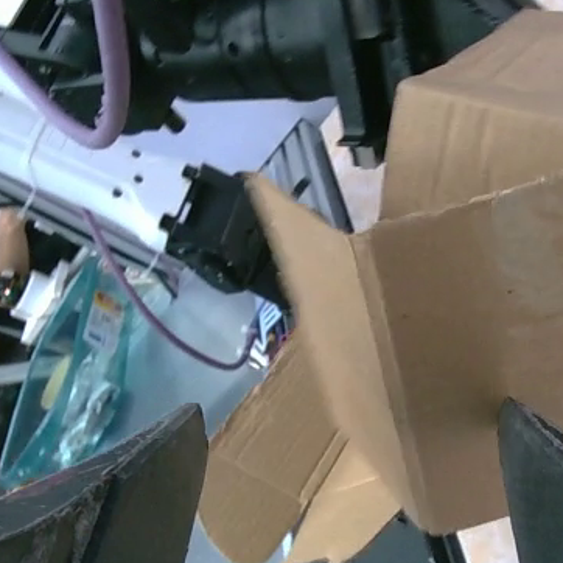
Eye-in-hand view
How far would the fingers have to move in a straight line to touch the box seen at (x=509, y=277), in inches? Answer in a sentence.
The gap between the jaw tips and the box seen at (x=509, y=277) is about 2 inches.
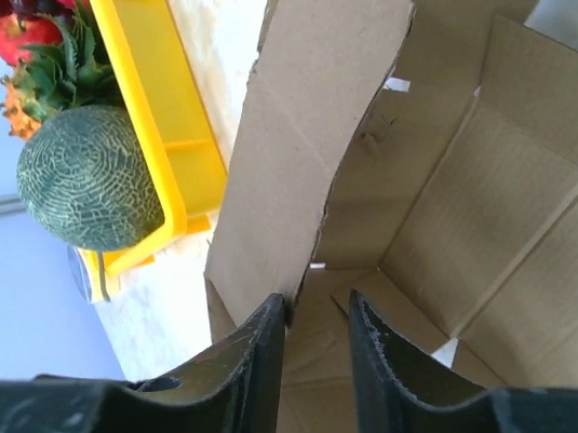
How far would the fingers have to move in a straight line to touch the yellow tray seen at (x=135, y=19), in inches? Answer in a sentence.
The gap between the jaw tips and the yellow tray seen at (x=135, y=19) is about 11 inches.
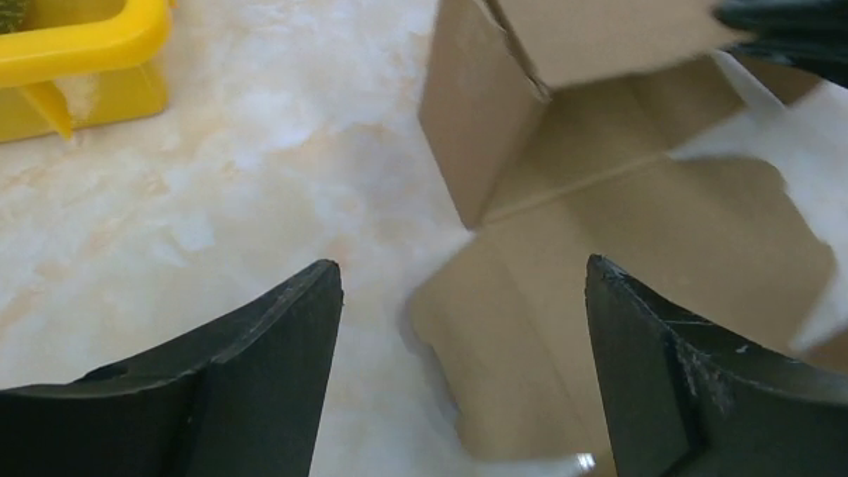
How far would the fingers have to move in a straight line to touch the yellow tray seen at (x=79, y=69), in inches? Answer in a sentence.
The gap between the jaw tips and the yellow tray seen at (x=79, y=69) is about 6 inches.
